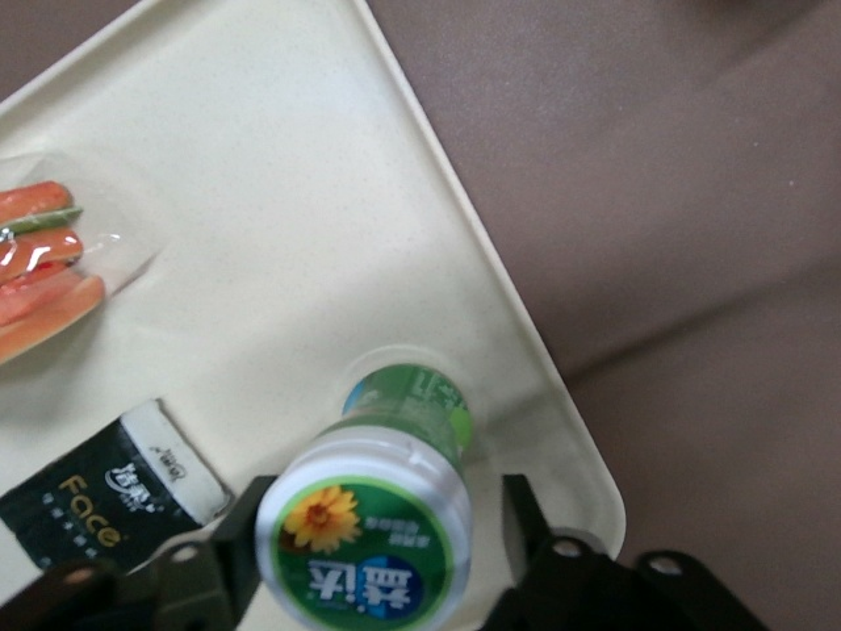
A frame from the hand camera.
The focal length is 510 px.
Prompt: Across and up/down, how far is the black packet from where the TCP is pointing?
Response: Left by 110 mm, down by 19 mm

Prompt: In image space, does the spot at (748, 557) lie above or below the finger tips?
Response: Below

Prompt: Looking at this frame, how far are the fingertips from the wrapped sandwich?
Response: 154 mm

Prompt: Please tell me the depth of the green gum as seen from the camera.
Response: 120 mm

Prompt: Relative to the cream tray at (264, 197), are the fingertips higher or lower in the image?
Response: Lower

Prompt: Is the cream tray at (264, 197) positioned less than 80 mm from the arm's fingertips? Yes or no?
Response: No

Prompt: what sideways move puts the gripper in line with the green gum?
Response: Left by 2 mm

